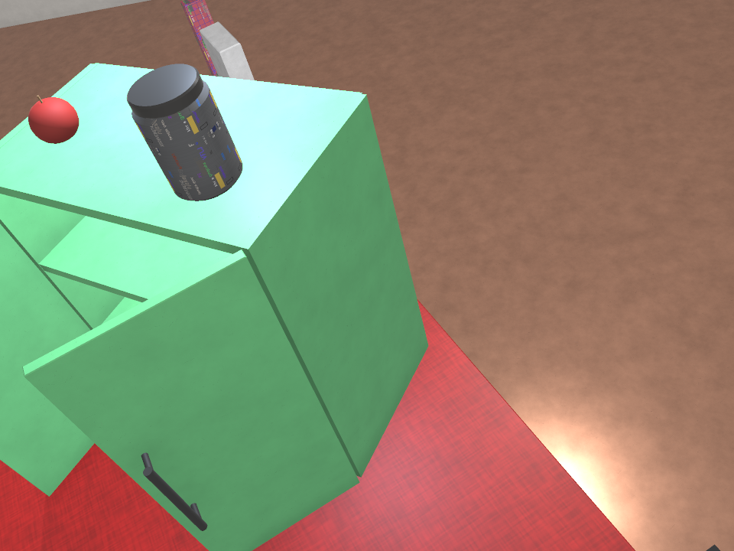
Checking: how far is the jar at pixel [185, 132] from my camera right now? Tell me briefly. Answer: Somewhere near 68.5 cm.
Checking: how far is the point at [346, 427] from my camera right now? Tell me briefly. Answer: Somewhere near 98.7 cm.
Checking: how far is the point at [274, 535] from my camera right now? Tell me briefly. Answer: Somewhere near 103.6 cm.
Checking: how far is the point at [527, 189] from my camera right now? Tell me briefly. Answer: Somewhere near 230.9 cm.
